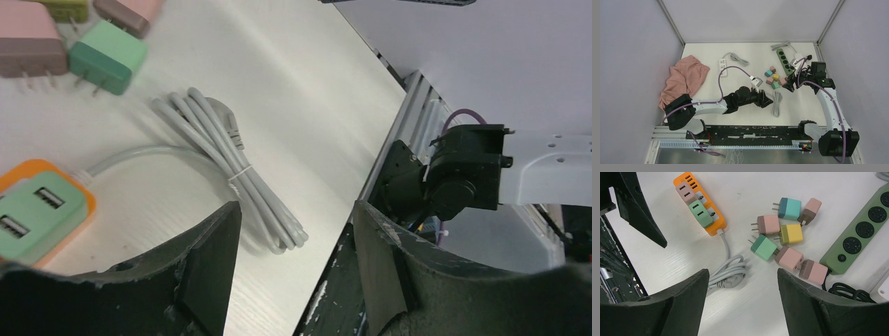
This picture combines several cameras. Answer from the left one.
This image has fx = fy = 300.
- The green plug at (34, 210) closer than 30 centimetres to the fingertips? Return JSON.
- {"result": true}
